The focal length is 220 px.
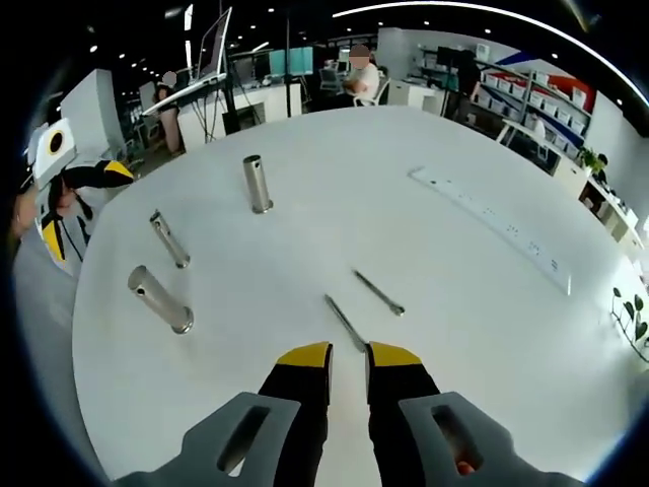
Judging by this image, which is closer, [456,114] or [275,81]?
[275,81]

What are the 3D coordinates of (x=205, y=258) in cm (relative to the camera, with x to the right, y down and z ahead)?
(-13.4, 1.0, 18.6)

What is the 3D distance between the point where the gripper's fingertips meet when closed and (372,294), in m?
0.053

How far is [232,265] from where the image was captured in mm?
182

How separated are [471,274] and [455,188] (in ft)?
0.542

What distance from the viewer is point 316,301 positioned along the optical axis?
0.161 meters

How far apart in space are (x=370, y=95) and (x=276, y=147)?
7.226 feet

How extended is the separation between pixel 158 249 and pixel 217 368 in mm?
172

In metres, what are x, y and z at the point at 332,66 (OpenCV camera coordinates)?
(-0.141, -4.005, 3.488)

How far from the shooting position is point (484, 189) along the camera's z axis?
293mm

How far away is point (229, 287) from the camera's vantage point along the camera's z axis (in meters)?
0.166

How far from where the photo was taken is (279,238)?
205 millimetres

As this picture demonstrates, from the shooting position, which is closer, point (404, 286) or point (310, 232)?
point (404, 286)

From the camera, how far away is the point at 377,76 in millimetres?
1787

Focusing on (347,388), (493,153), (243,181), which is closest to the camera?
(347,388)

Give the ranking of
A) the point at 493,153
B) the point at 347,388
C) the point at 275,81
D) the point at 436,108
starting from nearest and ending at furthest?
the point at 347,388, the point at 493,153, the point at 275,81, the point at 436,108

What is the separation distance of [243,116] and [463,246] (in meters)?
2.662

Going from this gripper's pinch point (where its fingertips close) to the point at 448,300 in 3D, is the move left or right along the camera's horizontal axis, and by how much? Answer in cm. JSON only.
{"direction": "right", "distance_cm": 8.9}

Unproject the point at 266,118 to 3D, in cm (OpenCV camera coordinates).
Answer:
(-68.1, -122.4, 167.9)

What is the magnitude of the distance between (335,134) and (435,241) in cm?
33.6

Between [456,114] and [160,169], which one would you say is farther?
[456,114]

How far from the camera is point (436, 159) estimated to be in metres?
0.353

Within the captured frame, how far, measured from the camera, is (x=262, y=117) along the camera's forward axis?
67.56 inches

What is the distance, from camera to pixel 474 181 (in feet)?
1.010

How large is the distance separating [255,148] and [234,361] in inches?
15.06

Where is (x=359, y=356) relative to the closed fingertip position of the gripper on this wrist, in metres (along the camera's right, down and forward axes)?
(0.010, 0.012, 0.007)

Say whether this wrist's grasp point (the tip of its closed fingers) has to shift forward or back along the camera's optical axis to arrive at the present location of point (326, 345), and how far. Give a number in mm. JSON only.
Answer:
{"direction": "back", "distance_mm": 24}
